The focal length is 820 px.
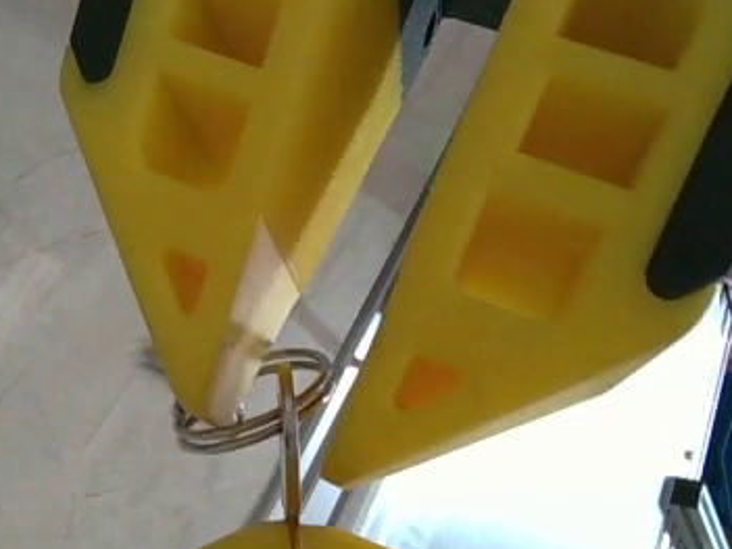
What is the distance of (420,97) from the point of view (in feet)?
1.50

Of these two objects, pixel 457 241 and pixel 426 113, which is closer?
pixel 457 241

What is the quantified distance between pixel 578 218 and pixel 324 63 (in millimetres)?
28

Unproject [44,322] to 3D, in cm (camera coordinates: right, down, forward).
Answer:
(-10.9, 1.6, 26.9)

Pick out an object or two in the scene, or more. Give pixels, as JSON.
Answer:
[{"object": "key", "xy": [286, 470]}]

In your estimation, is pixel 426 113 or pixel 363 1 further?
pixel 426 113

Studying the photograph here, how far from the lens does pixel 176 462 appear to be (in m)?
0.32

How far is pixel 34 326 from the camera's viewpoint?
266mm

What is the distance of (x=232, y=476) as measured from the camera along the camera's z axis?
0.34 meters

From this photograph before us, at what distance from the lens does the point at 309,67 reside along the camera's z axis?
3.02 inches

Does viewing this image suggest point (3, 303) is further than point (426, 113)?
No

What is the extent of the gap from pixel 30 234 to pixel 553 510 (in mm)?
470

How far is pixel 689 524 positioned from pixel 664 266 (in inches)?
34.57

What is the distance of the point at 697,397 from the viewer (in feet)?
3.04

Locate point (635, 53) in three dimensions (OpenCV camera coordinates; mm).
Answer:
(25, -21, 80)

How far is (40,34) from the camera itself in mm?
264

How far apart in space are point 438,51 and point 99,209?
0.25 m

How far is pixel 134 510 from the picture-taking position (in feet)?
0.99
